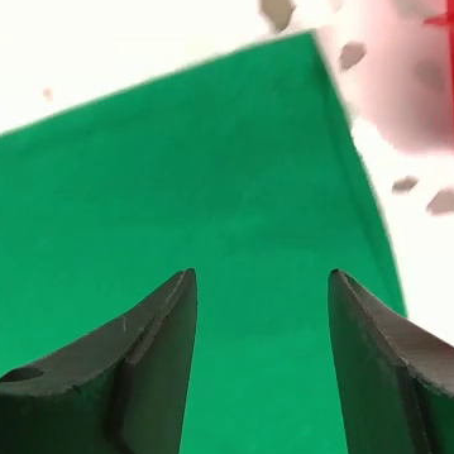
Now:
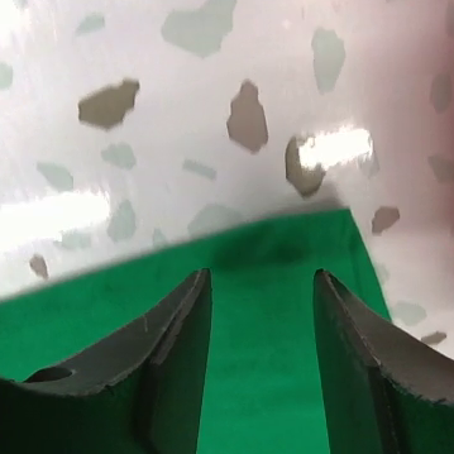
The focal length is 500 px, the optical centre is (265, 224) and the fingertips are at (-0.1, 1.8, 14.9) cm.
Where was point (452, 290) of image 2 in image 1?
[416, 129]
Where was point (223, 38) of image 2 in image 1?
out of view
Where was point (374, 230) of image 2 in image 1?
[342, 67]
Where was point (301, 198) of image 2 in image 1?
[274, 31]
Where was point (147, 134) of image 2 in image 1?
out of view
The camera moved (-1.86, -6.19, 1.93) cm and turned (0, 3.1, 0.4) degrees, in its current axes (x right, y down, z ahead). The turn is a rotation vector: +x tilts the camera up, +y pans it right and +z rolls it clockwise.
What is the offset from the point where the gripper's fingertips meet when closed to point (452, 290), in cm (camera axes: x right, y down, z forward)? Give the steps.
In image 1: (416, 129)
Lens distortion: small
Corrected for the turn = (416, 129) rotated by (0, -3.1, -0.4) degrees = (386, 129)
Shift in y = 129 - 290 = -161 px
Pixels from centre = 129 - 224 = -95 px
Depth = (focal length × move down - pixels from centre × move ahead) / shift = (500 × (-6.19) - (-95) × 1.93) / (-161) = (-3095 - (-183.35)) / (-161) = -2911.65 / (-161) = 18.1 cm
Right of the camera = (x - centre x) × depth / focal length = (452 - 265) × 18.1 / 500 = 6.8 cm
Down from the camera = (y - centre y) × depth / focal length = (290 - 224) × 18.1 / 500 = 2.4 cm
Offset = (right, down, depth) - fingertips = (6.8, 2.4, 18.1) - (-0.1, 1.8, 14.9) = (6.9, 0.6, 3.2) cm
Would closing now pinch that exact spot? no
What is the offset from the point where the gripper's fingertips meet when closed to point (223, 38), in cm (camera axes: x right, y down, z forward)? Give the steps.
In image 1: out of view, so can't triangulate
Depth by eye ≈ 13.8 cm
Right of the camera = (x - centre x) × depth / focal length = (223 - 265) × 13.8 / 500 = -1.2 cm
Down from the camera = (y - centre y) × depth / focal length = (38 - 224) × 13.8 / 500 = -5.1 cm
Offset = (right, down, depth) - fingertips = (-1.2, -5.1, 13.8) - (-0.1, 1.8, 14.9) = (-1.1, -6.9, -1.1) cm
Would closing now pinch that exact spot? no
